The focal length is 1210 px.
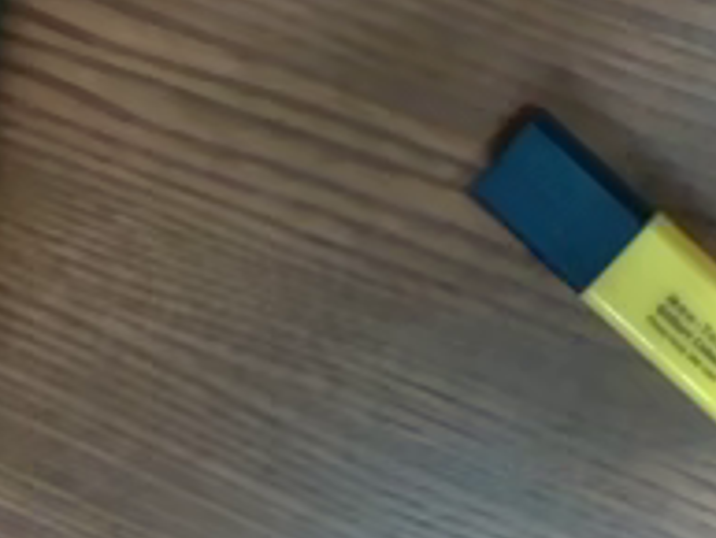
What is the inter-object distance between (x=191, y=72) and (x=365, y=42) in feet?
0.14

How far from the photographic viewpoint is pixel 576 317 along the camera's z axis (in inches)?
10.58

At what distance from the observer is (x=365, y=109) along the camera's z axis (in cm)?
27.4

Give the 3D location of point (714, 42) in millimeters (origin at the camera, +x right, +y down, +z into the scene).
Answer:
(76, -48, 247)

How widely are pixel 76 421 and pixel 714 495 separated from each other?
0.499ft

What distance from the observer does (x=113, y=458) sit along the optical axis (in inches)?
12.23

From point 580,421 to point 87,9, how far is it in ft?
0.48

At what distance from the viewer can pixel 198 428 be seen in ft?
0.99

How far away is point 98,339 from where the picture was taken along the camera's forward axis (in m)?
0.30

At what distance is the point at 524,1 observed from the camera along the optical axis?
258 mm

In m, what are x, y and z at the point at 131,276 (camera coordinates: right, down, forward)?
(-0.050, 0.001, 0.299)

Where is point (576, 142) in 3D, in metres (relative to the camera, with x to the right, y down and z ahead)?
(0.048, -0.027, 0.259)

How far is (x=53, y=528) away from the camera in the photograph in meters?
0.32

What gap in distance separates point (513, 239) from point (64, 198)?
106mm

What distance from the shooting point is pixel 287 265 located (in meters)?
0.29

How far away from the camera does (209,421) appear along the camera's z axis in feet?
0.99

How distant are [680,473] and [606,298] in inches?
1.95
